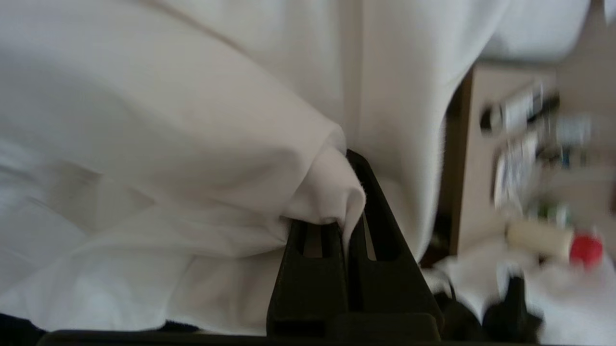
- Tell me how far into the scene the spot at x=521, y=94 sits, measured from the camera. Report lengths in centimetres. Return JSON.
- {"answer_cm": 72.3}
